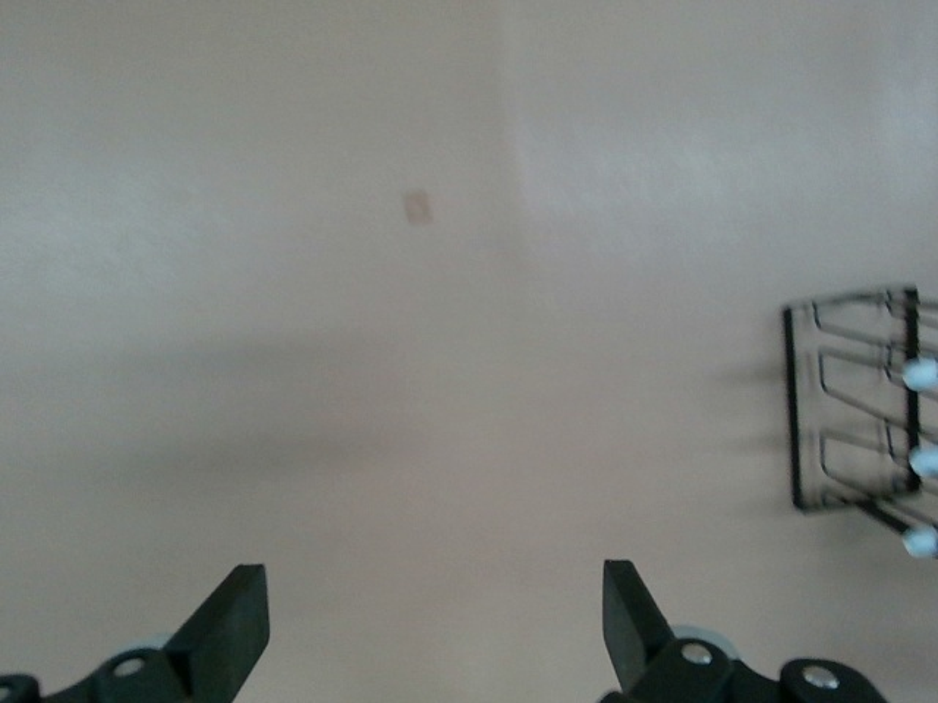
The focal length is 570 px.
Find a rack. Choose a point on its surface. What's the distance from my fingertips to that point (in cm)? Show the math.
Where the fingertips would meet: pixel (437, 572), depth ~ 16.4 cm
Rack: pixel (887, 440), depth ~ 59.7 cm
Forward = object depth - fingertip depth = 59.7 - 16.4 = 43.3 cm
Right of the fingertips ~ 44.9 cm
Down from the fingertips ~ 2.5 cm
Distance = sqrt(forward**2 + right**2 + down**2) = sqrt(43.3**2 + 44.9**2 + 2.5**2) = 62.4 cm
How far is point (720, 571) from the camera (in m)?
0.608
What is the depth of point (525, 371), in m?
0.564
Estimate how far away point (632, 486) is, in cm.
58.9
